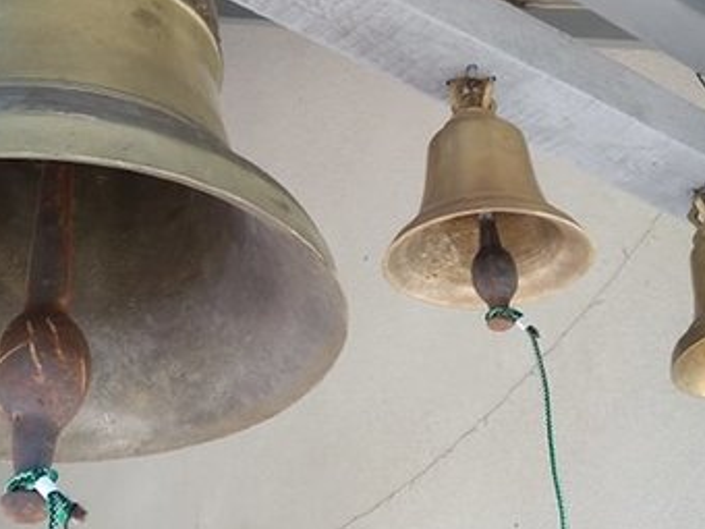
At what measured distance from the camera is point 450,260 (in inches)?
63.9

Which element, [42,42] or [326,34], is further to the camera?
[326,34]

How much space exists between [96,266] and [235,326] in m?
0.16

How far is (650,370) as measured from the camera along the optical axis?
2473 mm

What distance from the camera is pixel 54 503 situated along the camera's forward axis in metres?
0.80

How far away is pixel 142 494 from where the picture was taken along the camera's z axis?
4.04m

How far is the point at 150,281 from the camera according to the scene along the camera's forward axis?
126 cm

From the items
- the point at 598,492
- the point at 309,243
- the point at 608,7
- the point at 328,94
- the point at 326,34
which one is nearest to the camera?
the point at 309,243

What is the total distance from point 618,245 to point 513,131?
3.80 ft

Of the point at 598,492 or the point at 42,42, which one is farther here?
the point at 598,492

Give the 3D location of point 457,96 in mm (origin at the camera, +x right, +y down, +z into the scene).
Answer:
(135, -217, 1600)

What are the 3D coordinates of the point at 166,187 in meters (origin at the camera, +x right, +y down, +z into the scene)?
(-0.20, -0.08, 1.32)

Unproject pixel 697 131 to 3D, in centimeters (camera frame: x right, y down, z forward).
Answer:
(48, -19, 175)

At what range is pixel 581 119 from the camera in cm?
167

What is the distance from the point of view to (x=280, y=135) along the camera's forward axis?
403 centimetres

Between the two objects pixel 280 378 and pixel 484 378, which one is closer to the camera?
pixel 280 378

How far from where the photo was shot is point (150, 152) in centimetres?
85

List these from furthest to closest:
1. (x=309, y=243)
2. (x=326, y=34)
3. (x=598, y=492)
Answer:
(x=598, y=492)
(x=326, y=34)
(x=309, y=243)

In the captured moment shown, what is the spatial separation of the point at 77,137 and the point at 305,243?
0.19 metres

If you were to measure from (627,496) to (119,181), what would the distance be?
1.44 m

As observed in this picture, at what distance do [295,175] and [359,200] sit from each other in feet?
1.35

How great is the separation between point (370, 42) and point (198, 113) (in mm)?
590

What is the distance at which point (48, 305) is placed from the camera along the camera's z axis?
92cm
